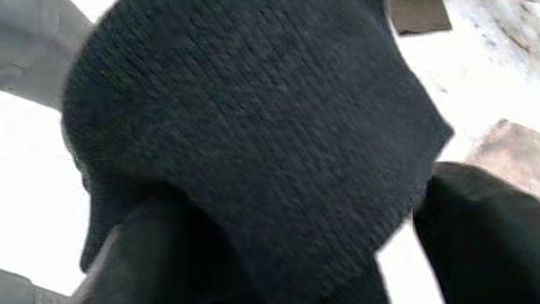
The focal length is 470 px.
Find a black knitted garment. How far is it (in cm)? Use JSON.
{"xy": [246, 82], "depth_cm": 7.2}
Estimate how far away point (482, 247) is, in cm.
7.1
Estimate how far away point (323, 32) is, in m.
0.072
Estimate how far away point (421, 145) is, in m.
0.077
